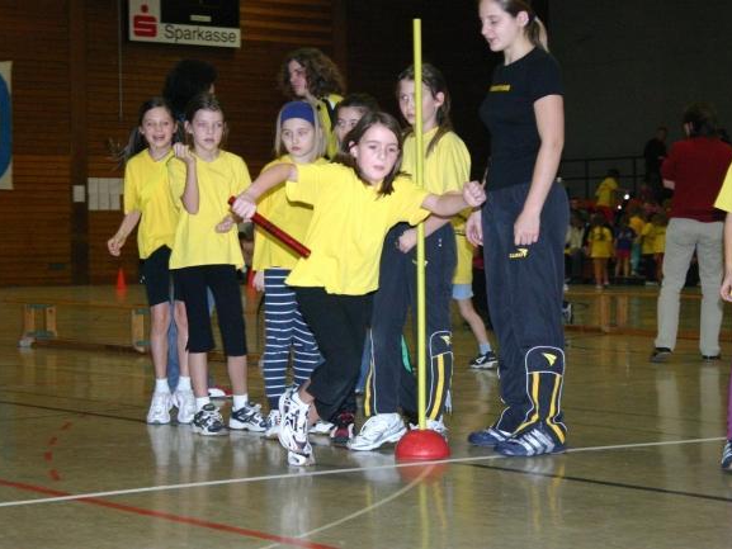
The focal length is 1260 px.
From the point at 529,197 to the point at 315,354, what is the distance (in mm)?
1525

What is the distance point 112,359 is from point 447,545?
6.57 m

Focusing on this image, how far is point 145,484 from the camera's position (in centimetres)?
476

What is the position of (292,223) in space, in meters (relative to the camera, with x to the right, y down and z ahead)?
(-0.36, -0.25, 6.18)

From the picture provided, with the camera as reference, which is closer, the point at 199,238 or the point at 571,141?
the point at 199,238

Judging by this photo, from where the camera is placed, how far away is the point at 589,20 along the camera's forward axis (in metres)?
25.3

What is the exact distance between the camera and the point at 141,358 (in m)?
10.0

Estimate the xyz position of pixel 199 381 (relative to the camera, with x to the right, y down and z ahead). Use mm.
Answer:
(-812, 521, 6154)

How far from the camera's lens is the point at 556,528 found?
3.97 m

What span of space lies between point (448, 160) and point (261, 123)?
18.5 metres

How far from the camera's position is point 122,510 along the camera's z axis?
4.29 meters

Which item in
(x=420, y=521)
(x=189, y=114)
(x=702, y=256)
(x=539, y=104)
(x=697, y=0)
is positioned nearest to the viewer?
(x=420, y=521)

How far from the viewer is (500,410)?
22.5ft

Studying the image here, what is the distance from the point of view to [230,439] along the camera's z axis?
5884 millimetres

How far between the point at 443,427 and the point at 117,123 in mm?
17809

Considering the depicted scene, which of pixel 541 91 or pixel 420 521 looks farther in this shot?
pixel 541 91

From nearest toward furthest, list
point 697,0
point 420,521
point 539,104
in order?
point 420,521, point 539,104, point 697,0

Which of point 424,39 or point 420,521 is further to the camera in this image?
point 424,39

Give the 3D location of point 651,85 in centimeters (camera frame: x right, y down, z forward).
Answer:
(547, -362, 2413)

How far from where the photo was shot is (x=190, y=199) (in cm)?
597

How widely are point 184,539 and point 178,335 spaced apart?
9.73 ft

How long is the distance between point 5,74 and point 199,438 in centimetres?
1683

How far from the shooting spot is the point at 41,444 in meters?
5.76
